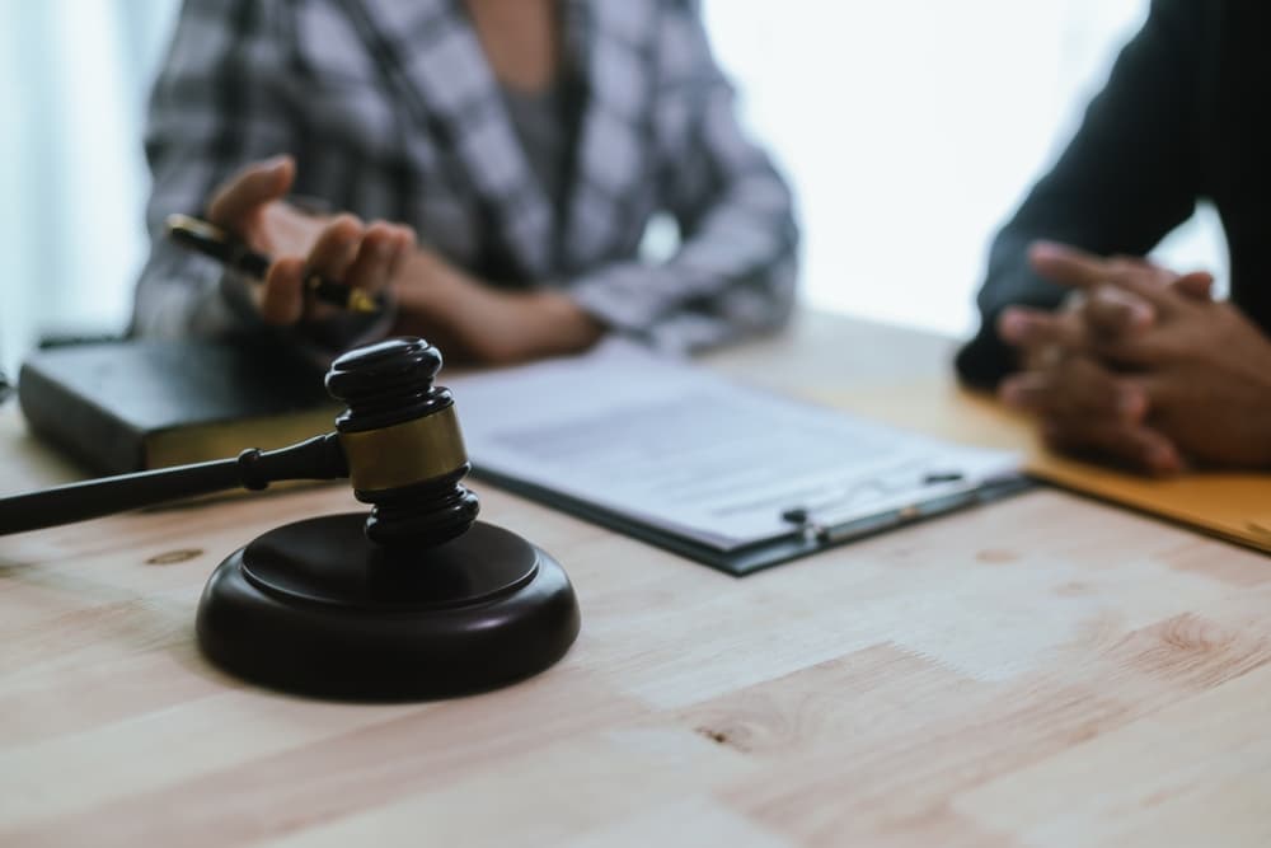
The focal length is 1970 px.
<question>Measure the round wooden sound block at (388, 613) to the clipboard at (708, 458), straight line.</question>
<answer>Approx. 0.265 m.</answer>
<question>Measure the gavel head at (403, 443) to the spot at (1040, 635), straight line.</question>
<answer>Approx. 0.236 m.</answer>
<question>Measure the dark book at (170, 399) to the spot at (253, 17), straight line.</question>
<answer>Approx. 0.443 m.</answer>
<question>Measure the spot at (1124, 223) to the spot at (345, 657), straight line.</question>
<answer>Approx. 0.739 m.</answer>
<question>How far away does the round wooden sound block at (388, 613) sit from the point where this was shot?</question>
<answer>Approx. 0.639 m.</answer>
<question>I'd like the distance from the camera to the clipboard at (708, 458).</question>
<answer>Approx. 0.875 m.</answer>
